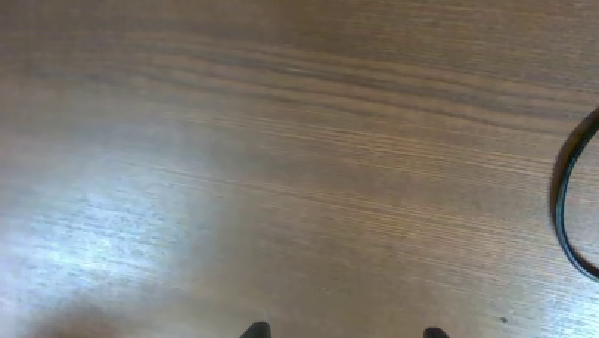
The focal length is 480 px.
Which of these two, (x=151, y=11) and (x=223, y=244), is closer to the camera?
(x=151, y=11)

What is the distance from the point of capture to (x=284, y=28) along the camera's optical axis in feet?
1.087

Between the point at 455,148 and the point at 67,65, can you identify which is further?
the point at 67,65

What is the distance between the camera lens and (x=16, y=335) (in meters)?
0.519

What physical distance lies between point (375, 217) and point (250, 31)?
15.8cm

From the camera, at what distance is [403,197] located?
328mm

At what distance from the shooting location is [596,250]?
28.8cm

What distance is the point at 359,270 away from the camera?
35.4 centimetres

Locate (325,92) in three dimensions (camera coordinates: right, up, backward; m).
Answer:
(0.019, 0.053, -0.331)

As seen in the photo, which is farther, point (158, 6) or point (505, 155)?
point (158, 6)

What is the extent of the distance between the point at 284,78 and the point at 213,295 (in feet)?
0.636

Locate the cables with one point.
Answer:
[561,204]

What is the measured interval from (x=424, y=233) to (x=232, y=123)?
16.2 centimetres

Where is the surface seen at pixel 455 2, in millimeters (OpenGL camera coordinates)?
(96, 102, -286)

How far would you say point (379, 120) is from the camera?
321 mm

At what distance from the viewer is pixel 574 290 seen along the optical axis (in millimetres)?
299

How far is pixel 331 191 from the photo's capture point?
34.7 cm

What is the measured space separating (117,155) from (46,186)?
0.288ft
